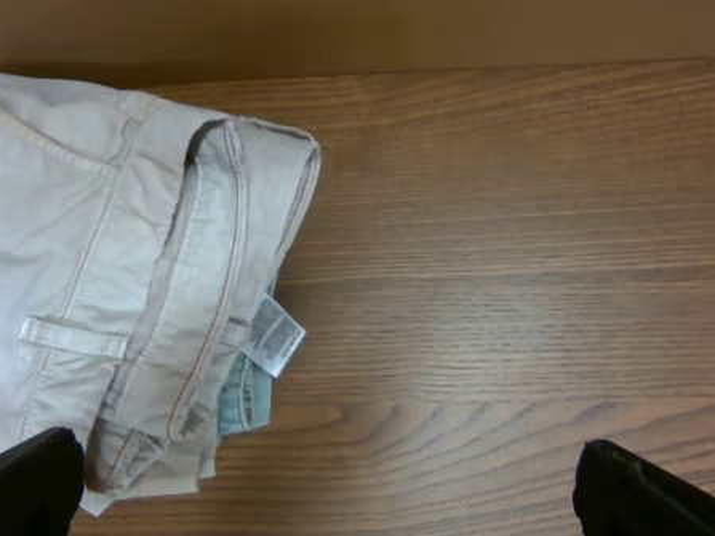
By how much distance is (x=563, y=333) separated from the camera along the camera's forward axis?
37.1 cm

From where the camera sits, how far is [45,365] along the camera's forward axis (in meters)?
0.262

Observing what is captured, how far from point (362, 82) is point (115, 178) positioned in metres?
0.214

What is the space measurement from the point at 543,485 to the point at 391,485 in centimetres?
10.1

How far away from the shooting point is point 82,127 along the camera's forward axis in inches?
11.19

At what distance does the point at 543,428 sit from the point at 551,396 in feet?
0.074

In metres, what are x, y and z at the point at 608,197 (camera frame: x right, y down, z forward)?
(0.185, -0.052, 0.392)

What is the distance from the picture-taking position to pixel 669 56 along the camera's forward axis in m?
0.401

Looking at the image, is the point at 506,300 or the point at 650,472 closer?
the point at 650,472

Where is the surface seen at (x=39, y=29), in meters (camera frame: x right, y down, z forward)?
(-0.211, -0.158, 0.334)

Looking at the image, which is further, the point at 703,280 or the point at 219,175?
the point at 703,280

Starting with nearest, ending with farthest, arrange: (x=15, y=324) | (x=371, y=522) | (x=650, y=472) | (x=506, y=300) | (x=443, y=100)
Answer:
(x=650, y=472) → (x=15, y=324) → (x=371, y=522) → (x=506, y=300) → (x=443, y=100)

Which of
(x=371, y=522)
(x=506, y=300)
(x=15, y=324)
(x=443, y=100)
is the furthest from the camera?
(x=443, y=100)

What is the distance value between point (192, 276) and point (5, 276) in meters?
0.103

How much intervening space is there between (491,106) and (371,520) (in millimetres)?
316

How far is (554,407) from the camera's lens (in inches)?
14.19

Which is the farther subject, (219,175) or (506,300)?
(506,300)

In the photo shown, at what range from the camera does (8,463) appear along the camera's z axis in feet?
0.241

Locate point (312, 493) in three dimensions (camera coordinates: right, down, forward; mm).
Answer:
(-31, 153, 349)

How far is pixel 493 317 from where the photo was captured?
374 mm

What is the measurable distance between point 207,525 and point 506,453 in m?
0.209

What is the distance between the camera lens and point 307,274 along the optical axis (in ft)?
1.253

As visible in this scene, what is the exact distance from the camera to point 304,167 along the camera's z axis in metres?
0.301
